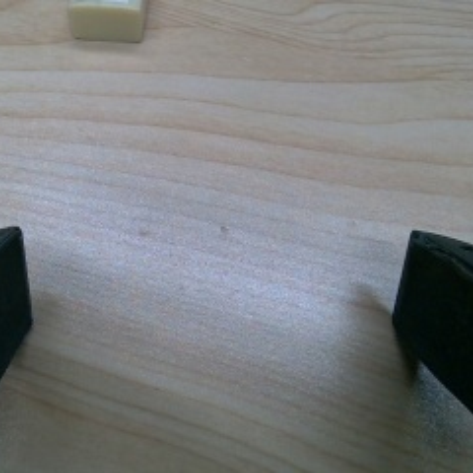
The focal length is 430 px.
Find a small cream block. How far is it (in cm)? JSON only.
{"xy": [107, 20], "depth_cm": 13.4}
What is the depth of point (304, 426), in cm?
8.9
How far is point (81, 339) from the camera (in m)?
0.10
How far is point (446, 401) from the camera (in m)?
0.09
